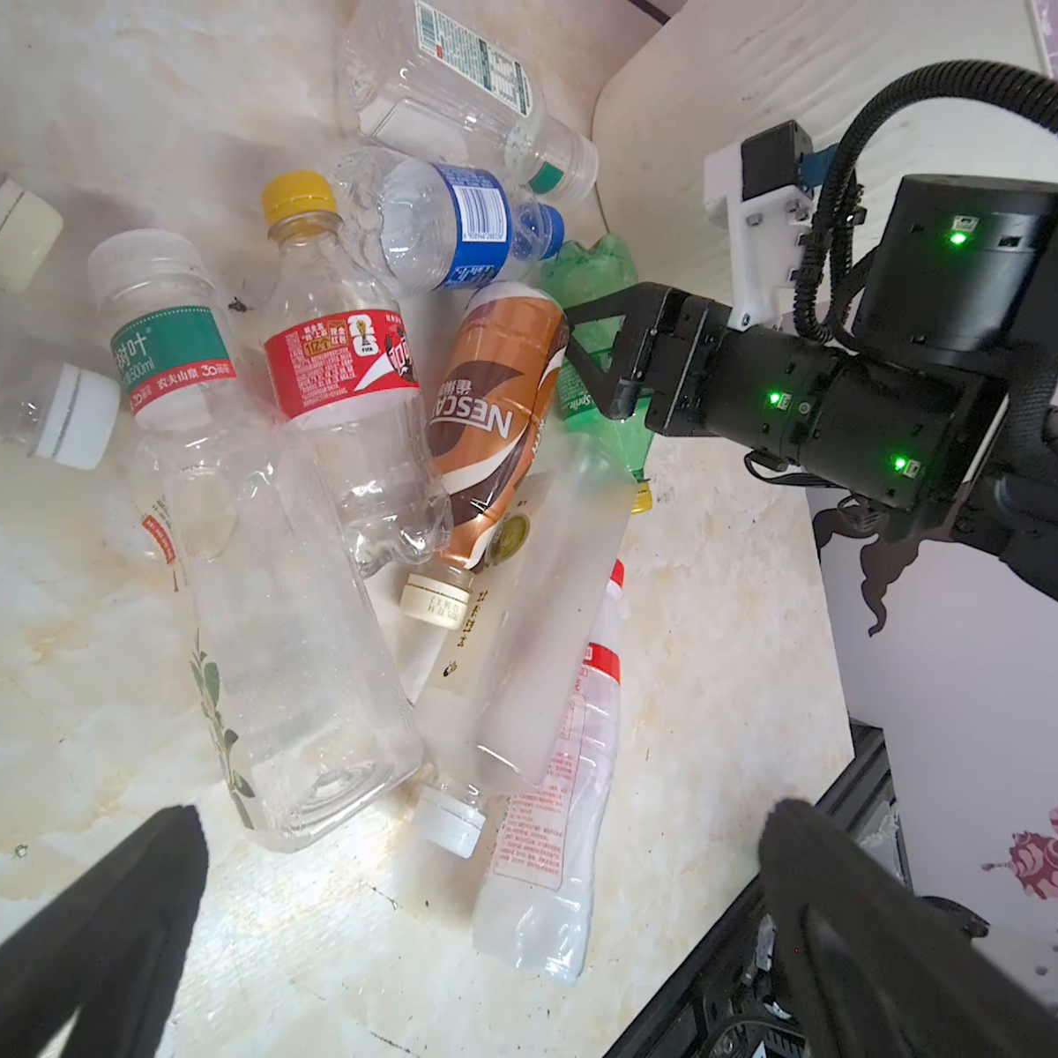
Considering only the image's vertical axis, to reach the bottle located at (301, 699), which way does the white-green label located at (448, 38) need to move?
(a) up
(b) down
(b)
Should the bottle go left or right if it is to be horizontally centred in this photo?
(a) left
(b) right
(b)
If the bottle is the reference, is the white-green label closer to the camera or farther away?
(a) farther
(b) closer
(a)
